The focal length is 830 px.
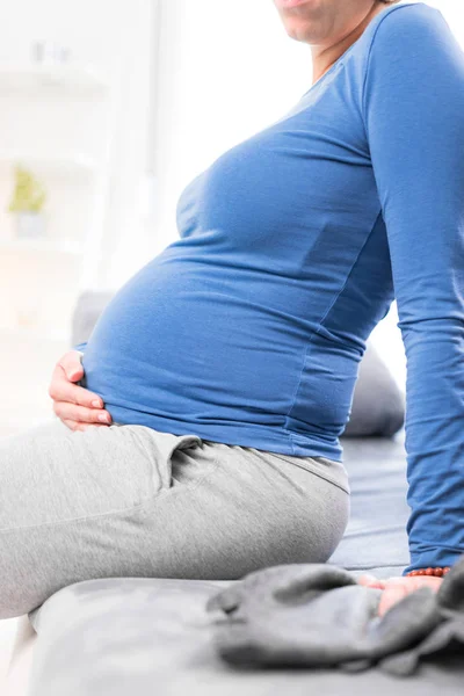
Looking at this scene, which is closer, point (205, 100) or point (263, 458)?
point (263, 458)

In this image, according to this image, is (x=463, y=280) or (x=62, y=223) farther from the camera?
(x=62, y=223)

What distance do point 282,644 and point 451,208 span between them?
459 mm

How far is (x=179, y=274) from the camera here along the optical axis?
3.22ft

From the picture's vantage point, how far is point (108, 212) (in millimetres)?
3637

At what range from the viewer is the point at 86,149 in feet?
11.7

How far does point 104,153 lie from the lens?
11.6 feet

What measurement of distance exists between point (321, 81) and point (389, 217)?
0.26 meters

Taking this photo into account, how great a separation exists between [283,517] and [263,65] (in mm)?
2845

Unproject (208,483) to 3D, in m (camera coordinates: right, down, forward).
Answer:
(-0.02, 0.14, 0.85)

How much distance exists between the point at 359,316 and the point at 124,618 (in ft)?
1.46

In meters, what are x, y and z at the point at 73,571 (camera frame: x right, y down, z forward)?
(-0.15, 0.22, 0.81)

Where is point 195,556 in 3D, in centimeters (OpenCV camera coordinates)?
(-4, 21, 83)

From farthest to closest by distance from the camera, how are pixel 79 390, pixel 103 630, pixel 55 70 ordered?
pixel 55 70 > pixel 79 390 > pixel 103 630

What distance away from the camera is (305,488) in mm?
899

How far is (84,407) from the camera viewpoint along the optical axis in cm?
102

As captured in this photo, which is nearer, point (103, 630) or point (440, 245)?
point (103, 630)

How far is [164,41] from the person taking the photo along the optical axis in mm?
3543

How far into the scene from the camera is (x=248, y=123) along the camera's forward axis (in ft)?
11.3

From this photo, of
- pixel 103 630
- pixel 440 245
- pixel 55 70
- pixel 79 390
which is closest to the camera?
pixel 103 630

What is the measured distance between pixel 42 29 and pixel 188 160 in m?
0.84

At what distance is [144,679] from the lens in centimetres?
58

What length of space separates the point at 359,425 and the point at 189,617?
1320 millimetres
